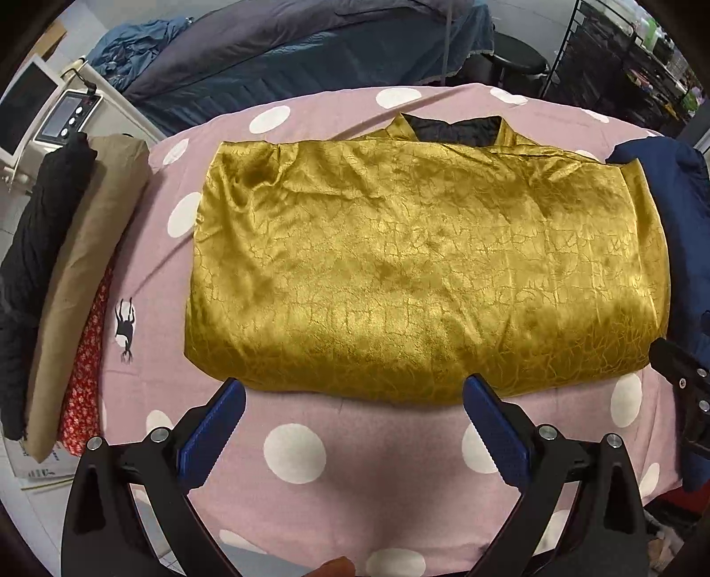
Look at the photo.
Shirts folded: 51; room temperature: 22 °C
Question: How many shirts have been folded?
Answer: 51 shirts have been folded.

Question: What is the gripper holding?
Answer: The gripper doesn't appear to be holding anything.

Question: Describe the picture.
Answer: A shiny gold garment lies folded on a pink cloth with white dots, with piles of fabric on either side and black robot grippers with blue pads in front.

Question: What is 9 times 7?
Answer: 63

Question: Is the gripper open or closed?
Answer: It is open.

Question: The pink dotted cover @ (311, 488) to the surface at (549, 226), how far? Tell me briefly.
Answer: About 31.4 centimeters.

